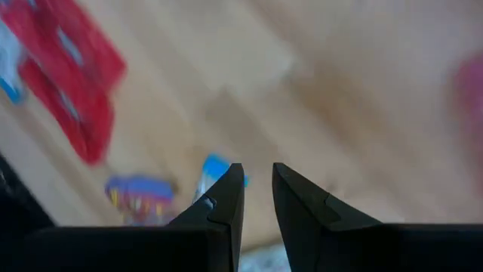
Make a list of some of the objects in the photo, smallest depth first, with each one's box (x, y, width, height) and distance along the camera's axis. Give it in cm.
1. blue and white package: [193, 153, 55, 49], 17.8 cm
2. red plastic package: [0, 0, 126, 164], 19.5 cm

